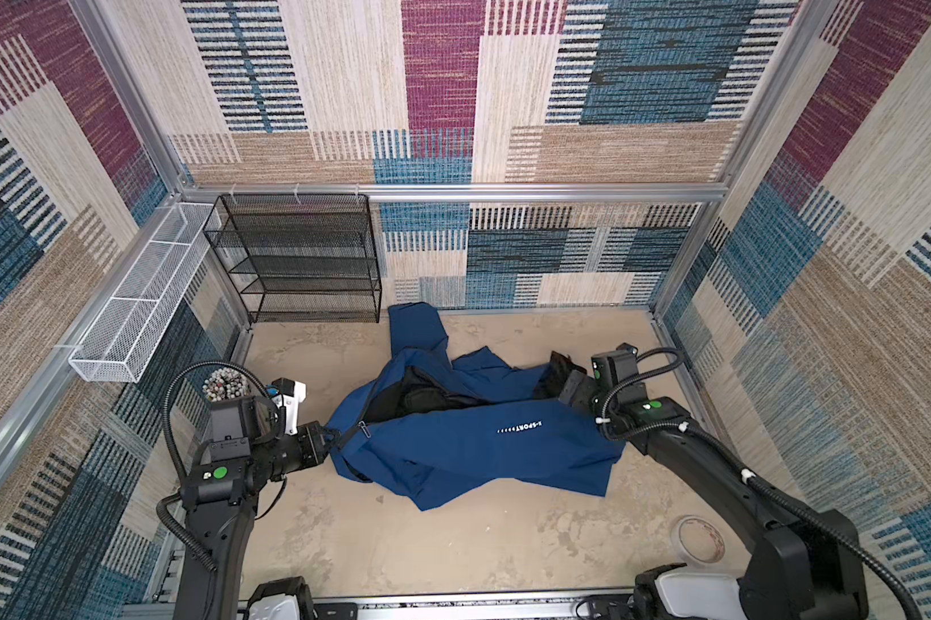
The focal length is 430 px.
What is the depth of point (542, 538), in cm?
84.2
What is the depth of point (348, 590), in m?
0.79
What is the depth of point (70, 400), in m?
0.67
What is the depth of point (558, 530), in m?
0.85
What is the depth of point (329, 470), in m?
0.82
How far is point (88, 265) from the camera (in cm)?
71.2
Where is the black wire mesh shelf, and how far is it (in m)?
(291, 257), 1.119 m
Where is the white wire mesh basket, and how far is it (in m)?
(118, 347), 0.713 m
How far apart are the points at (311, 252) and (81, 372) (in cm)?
58.2
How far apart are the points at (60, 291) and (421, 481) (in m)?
0.68
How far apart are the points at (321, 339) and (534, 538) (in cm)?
72.3
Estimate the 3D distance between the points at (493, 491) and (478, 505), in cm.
4.4
